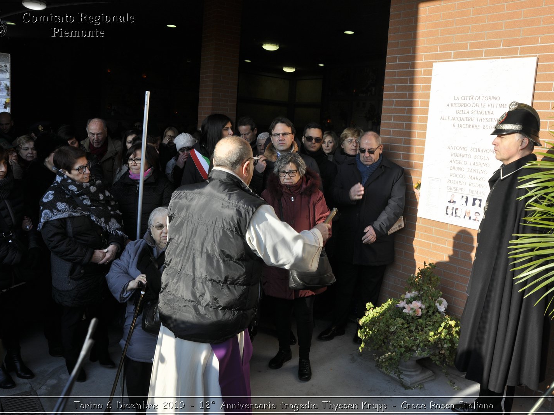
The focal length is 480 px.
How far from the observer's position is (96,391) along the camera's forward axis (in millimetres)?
3862

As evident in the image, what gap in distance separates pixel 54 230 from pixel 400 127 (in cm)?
342

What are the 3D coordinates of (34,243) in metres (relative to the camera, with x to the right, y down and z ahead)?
(-2.01, 0.30, 4.05)

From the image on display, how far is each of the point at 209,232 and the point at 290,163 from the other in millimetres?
1654

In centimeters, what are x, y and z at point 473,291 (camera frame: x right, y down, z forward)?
(147, 63, 361)

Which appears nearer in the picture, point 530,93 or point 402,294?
point 530,93

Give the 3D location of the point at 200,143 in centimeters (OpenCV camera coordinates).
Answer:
(-75, -63, 472)

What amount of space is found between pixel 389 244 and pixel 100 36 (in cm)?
1110

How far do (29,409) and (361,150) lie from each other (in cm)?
356

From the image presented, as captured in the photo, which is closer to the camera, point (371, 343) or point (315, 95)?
point (371, 343)

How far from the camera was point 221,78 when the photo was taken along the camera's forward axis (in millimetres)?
8343

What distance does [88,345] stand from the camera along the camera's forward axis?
148 centimetres

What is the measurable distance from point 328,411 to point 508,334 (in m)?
1.46

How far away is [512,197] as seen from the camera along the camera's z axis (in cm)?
341

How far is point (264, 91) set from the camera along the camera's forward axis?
1691cm

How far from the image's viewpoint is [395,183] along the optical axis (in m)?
4.81

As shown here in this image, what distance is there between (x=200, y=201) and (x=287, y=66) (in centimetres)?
1383

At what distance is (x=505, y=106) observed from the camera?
4.07 meters

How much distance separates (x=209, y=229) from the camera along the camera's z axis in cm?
258

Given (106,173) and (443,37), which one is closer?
(443,37)

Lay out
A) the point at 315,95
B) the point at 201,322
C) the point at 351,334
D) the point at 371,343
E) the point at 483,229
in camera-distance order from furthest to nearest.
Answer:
1. the point at 315,95
2. the point at 351,334
3. the point at 371,343
4. the point at 483,229
5. the point at 201,322

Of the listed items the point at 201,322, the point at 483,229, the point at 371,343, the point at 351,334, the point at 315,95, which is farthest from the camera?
the point at 315,95

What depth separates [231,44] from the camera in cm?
836
